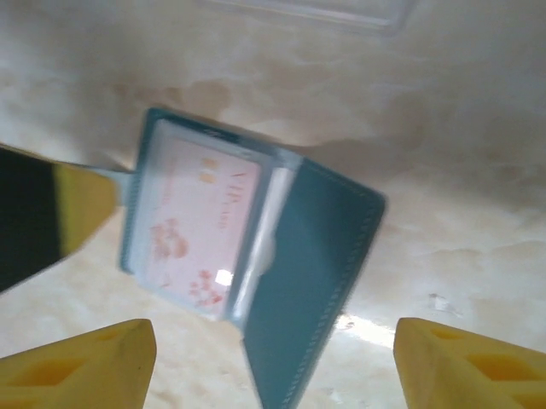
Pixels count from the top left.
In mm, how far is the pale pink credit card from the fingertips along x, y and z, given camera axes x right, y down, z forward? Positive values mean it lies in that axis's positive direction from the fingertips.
(-34, -47, 80)
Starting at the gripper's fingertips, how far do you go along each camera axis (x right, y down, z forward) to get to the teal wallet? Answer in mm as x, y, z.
(-14, -22, 80)
